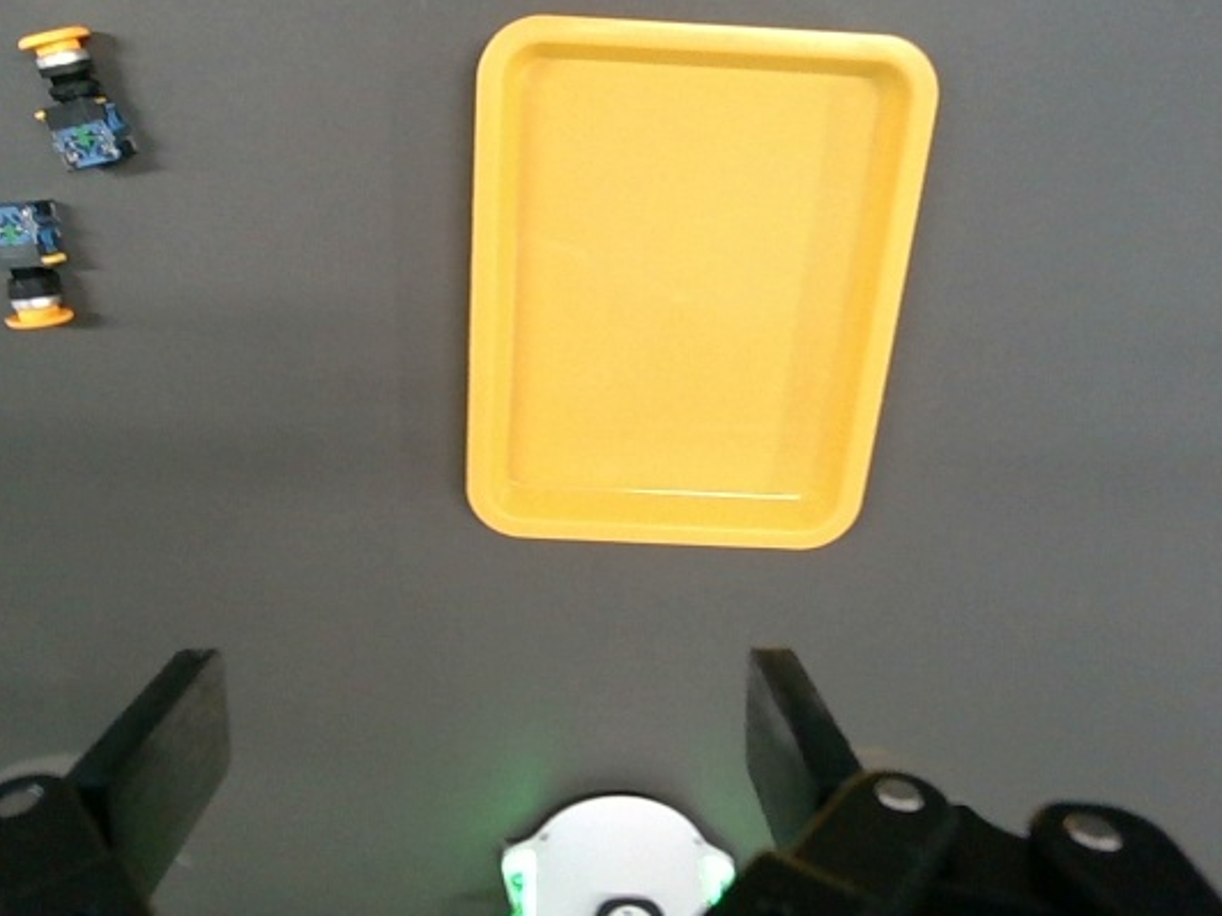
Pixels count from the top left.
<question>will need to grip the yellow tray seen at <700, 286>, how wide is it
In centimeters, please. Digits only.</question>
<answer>26.8</answer>
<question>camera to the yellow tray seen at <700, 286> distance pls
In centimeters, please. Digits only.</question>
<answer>57.8</answer>
